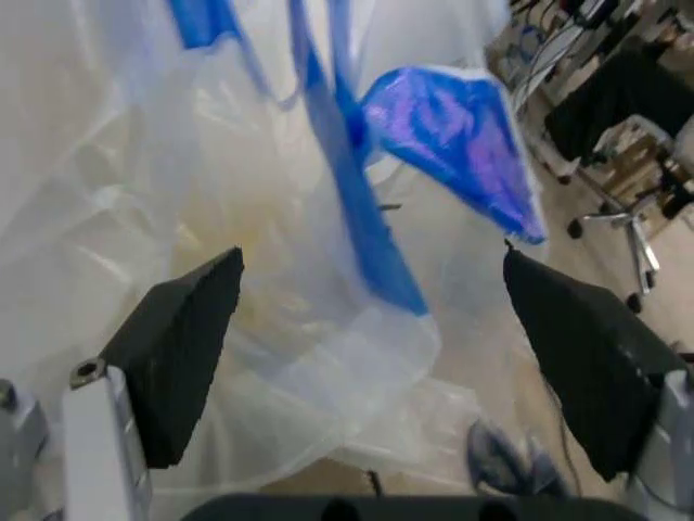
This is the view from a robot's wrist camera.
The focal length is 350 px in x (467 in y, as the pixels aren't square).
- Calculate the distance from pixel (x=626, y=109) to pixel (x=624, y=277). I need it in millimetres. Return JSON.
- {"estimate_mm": 697}
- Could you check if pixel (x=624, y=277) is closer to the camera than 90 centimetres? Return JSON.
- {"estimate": false}
